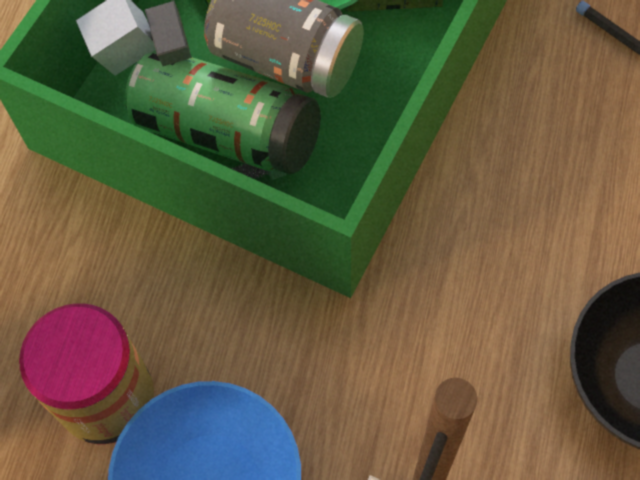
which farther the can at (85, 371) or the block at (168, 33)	The block.
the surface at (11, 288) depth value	87.4 centimetres.
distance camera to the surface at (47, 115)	83.0 centimetres.
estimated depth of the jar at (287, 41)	79.1 centimetres.
